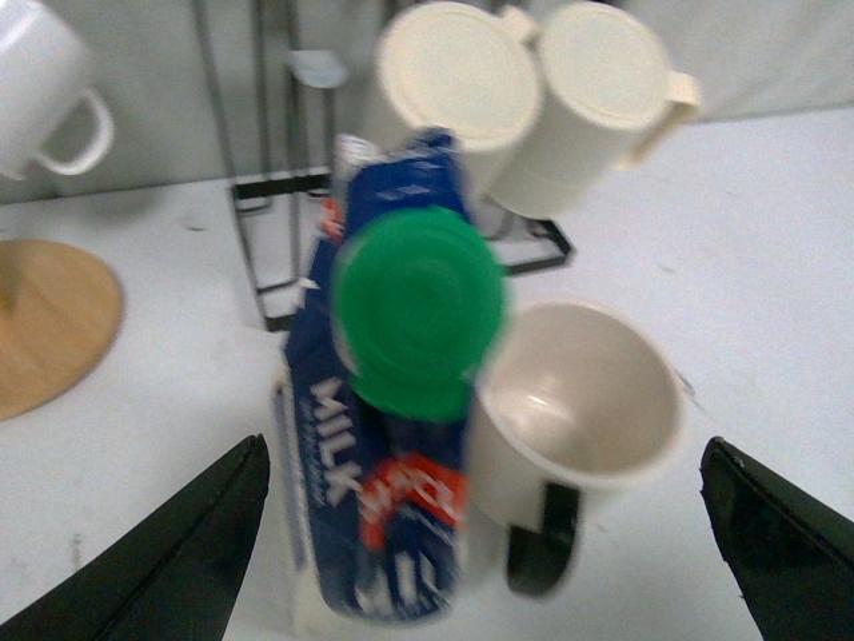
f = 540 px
**Question:** How much approach distance remains between the fingertips and the cup at pixel (46, 63) (cm)?
**Answer:** About 16.2 cm.

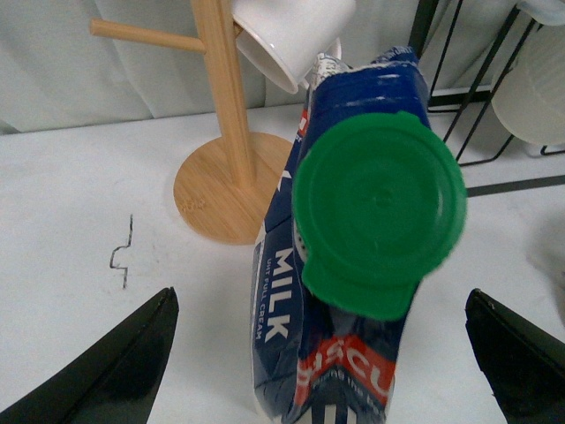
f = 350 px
**Question:** How much approach distance remains between the fingertips and the cup at pixel (285, 33) (cm)?
**Answer:** About 14.9 cm.

